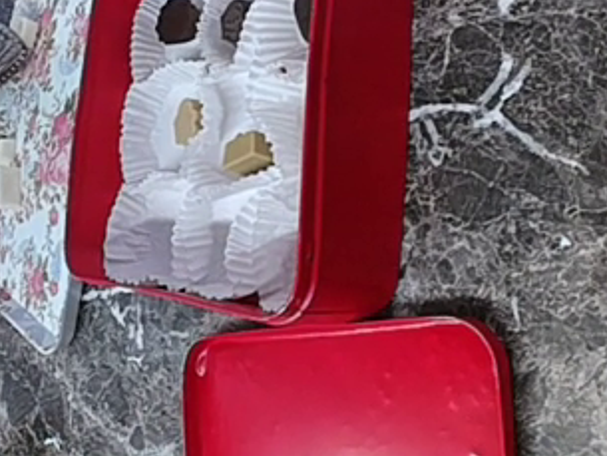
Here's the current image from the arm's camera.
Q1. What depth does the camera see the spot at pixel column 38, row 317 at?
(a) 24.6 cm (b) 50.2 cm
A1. (b) 50.2 cm

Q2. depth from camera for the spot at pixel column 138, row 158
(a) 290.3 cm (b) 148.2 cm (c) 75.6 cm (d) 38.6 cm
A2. (d) 38.6 cm

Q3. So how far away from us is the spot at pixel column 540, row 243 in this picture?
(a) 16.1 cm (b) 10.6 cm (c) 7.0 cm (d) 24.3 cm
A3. (d) 24.3 cm

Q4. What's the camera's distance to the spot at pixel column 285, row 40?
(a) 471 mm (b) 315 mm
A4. (b) 315 mm

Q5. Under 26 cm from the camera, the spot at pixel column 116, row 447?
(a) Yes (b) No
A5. (b) No

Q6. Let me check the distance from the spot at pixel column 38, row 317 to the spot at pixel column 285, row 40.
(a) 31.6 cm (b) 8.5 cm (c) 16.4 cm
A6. (a) 31.6 cm

